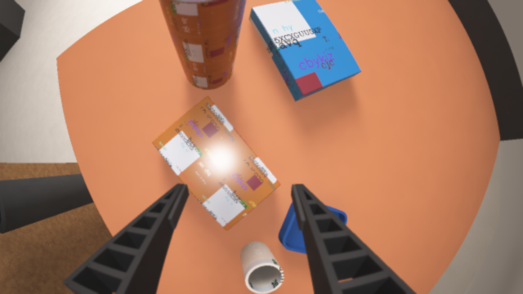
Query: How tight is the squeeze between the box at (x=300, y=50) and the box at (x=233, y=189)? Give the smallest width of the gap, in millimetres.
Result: 75
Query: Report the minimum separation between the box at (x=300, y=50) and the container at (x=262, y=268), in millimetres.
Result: 159
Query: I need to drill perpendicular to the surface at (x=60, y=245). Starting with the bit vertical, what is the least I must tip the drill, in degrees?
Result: 90
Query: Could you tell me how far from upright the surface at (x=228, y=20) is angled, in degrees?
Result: 0
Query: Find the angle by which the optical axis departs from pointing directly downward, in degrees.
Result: 12
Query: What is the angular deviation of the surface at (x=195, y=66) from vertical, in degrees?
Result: 0
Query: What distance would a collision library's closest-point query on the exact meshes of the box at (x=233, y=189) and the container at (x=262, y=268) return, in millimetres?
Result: 32
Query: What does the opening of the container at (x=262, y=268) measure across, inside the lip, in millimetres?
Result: 30
